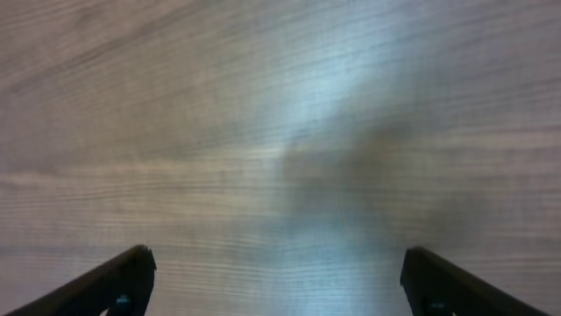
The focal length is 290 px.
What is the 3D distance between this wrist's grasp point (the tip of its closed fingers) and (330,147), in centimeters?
11.1

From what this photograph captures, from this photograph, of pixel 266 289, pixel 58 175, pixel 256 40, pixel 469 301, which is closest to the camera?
pixel 469 301

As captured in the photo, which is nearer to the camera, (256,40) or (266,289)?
(256,40)

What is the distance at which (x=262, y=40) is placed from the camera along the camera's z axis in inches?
7.52

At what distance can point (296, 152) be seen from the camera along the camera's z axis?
198mm

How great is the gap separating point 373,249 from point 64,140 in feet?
0.886

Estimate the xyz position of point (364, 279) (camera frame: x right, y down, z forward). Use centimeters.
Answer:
(6.1, 8.7, 20.1)

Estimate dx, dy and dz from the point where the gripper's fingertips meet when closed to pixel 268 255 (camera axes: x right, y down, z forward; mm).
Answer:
(-7, 41, 122)

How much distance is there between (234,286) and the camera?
229 mm

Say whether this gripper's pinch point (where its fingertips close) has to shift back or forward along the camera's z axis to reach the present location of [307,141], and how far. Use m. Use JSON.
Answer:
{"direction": "forward", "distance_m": 0.100}

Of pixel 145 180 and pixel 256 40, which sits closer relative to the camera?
pixel 256 40

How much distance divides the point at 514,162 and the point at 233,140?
0.583 feet

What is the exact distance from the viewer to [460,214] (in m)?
0.178

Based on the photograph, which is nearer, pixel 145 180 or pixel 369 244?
pixel 369 244

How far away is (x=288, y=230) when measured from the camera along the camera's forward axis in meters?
0.209

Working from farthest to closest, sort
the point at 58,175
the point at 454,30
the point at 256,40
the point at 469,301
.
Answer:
the point at 58,175
the point at 256,40
the point at 454,30
the point at 469,301

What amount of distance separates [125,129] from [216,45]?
102 millimetres

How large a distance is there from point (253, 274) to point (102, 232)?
14.4 centimetres

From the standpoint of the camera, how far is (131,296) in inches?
3.21

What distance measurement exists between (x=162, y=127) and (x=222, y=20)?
9.1 cm

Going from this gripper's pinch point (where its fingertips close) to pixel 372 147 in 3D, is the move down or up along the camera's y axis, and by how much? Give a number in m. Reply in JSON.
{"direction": "up", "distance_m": 0.041}

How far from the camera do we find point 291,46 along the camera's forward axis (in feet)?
0.613

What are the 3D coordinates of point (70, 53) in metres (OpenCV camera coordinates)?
(-0.170, -0.084, 0.230)

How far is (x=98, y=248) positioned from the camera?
259 millimetres

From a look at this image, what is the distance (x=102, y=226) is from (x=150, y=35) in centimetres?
17.1

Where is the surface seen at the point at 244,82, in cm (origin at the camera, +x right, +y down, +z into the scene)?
(-2.3, -5.2, 19.9)

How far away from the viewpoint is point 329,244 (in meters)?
0.203
